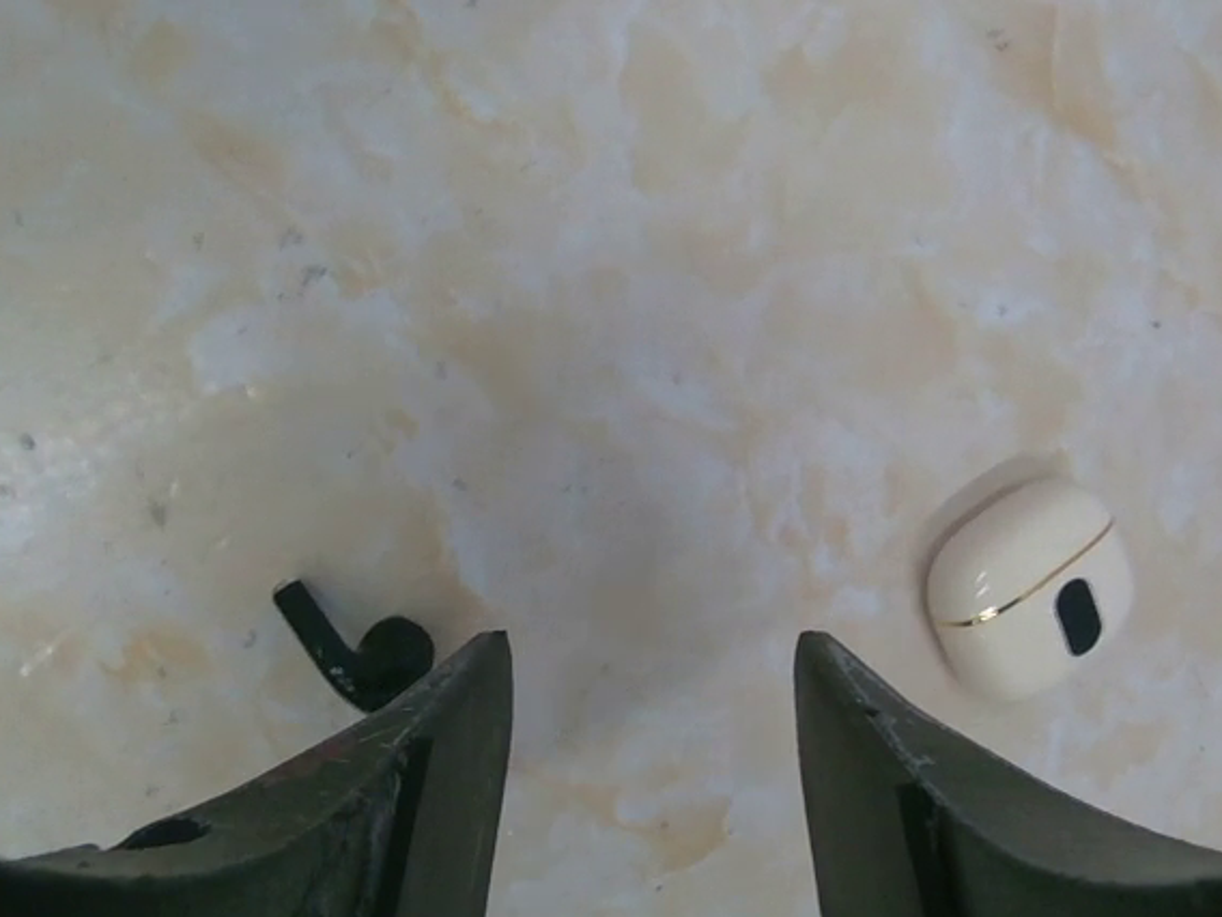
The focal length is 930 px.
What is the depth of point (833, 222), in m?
0.212
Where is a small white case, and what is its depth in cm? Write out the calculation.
Pixel: (1029, 582)
Edge pixels: (943, 646), (1115, 532)
Size in the image = sqrt((1115 - 943)^2 + (646 - 532)^2) = 206 px
Real size ≈ 5.0 cm
Depth = focal length * real size / size in the image = 930 * 5.0 / 206 = 22.6 cm
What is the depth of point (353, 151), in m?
0.170
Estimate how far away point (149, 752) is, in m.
0.162
